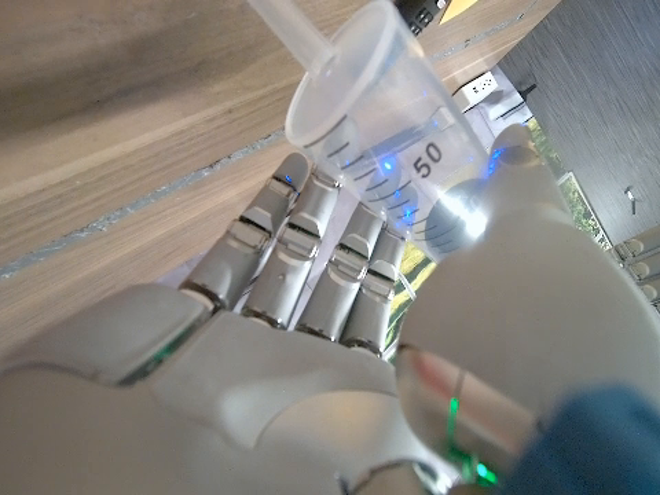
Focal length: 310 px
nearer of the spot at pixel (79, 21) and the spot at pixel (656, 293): the spot at pixel (79, 21)
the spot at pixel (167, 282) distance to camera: 50 cm
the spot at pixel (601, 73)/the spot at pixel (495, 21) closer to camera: the spot at pixel (495, 21)
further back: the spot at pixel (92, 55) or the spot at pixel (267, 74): the spot at pixel (267, 74)
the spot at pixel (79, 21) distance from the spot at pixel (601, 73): 186 cm
